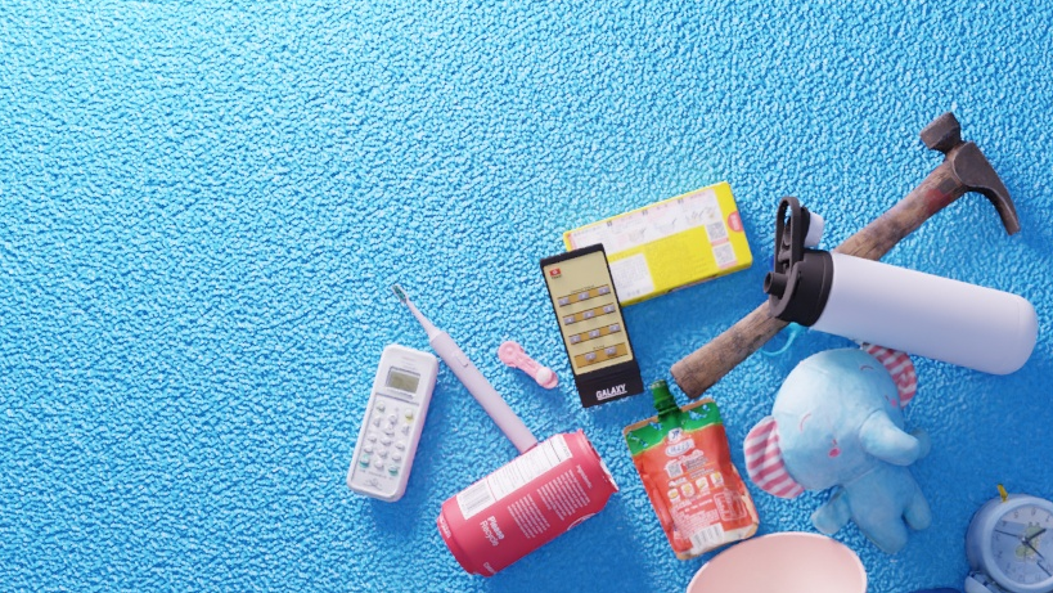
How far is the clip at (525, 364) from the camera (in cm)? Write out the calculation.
Edges: (500, 344), (555, 387)
True size across the line of sight ≈ 6.1 cm
Apparent size = √((555 - 500)² + (387 - 344)²) = 70 px
Focal length ≈ 1180 px
Distance = focal length × true size / apparent size = 1180 × 6.1 / 70 = 102.8 cm
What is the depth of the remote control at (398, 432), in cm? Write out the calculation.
Edges: (413, 349), (371, 497)
True size across the line of sight ≈ 13.4 cm
Apparent size = √((413 - 371)² + (497 - 349)²) = 154 px
Distance = focal length × true size / apparent size = 1180 × 13.4 / 154 = 102.7 cm
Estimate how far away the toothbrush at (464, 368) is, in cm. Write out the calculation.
Edges: (392, 285), (530, 448)
True size across the line of sight ≈ 18.6 cm
Apparent size = √((530 - 392)² + (448 - 285)²) = 214 px
Distance = focal length × true size / apparent size = 1180 × 18.6 / 214 = 102.6 cm
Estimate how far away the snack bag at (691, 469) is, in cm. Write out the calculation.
Edges: (656, 382), (718, 549)
True size across the line of sight ≈ 15.3 cm
Apparent size = √((718 - 656)² + (549 - 382)²) = 178 px
Distance = focal length × true size / apparent size = 1180 × 15.3 / 178 = 101.4 cm
